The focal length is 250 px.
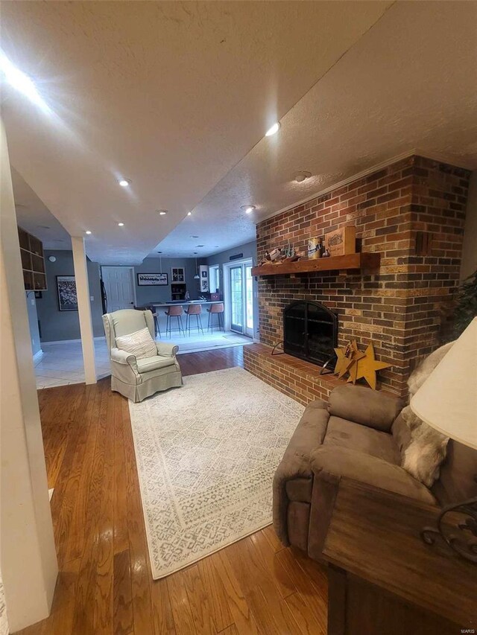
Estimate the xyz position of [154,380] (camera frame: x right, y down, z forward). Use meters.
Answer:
(-1.06, 0.79, 3.17)

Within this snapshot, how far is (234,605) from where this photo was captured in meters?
1.09

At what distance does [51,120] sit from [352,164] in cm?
208

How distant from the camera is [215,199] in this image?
2.86 meters

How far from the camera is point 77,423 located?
8.64ft

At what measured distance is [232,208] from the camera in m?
3.22

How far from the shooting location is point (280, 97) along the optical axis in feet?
3.30

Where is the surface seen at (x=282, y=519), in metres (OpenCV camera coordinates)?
(0.22, 1.02, 1.28)

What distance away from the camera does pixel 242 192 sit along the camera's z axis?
2689 millimetres

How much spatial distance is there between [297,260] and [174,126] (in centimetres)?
216

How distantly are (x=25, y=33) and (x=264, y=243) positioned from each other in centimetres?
331

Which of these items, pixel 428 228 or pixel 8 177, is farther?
pixel 428 228

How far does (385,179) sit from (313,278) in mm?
1187

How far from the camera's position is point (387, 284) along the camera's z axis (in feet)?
7.12

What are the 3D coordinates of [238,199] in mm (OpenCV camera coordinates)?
(4, -1363, 2900)

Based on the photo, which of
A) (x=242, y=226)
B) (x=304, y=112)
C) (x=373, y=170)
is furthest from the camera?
(x=242, y=226)

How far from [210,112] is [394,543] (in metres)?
1.69

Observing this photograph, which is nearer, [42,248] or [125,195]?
[125,195]

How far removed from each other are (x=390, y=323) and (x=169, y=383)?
2.64 metres

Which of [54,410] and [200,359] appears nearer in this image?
[54,410]

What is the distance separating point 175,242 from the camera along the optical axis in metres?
5.55

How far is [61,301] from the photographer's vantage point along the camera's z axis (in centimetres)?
627

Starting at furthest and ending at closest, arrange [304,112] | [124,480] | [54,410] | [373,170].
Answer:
[54,410]
[373,170]
[124,480]
[304,112]
